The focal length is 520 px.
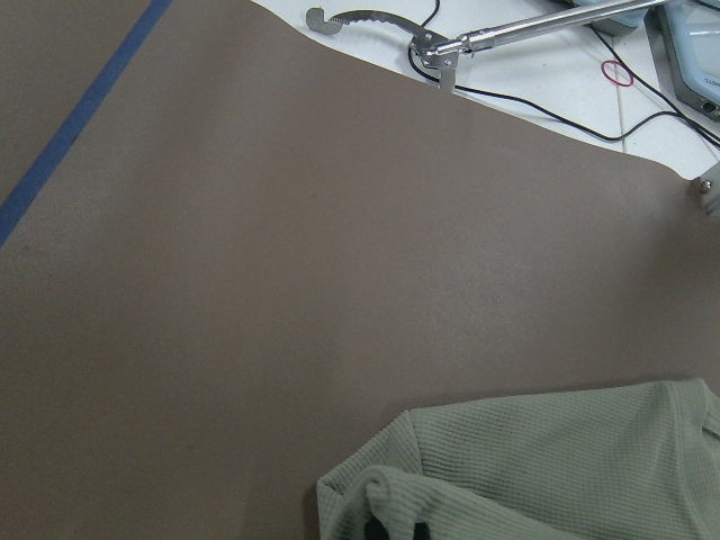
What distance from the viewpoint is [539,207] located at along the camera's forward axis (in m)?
0.31

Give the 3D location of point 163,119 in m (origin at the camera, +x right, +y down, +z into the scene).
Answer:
(-0.101, -0.079, 0.269)

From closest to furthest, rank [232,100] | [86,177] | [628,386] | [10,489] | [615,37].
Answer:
[10,489] → [86,177] → [628,386] → [232,100] → [615,37]

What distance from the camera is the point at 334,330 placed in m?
0.24

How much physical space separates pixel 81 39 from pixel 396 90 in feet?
0.59

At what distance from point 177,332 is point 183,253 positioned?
0.125 feet

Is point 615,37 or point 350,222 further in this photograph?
point 615,37

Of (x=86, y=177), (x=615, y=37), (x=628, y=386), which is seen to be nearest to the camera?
(x=86, y=177)

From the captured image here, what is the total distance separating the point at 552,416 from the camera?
0.24m

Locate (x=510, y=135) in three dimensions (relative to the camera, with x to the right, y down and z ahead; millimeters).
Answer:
(96, -88, 335)

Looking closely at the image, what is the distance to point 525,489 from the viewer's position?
22.4 cm

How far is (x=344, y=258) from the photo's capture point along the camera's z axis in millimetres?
258

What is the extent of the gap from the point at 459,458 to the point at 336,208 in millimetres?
134

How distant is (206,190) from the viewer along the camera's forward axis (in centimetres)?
25.5

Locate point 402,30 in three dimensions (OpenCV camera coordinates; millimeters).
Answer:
(42, -245, 529)

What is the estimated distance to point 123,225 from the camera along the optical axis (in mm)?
235

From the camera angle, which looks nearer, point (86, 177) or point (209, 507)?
point (209, 507)

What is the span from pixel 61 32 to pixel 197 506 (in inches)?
9.96

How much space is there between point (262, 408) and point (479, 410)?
96 mm

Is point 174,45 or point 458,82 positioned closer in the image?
point 174,45

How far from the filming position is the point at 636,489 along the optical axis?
238mm

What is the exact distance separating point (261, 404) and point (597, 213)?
0.23 m

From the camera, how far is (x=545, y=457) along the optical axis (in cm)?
23.4
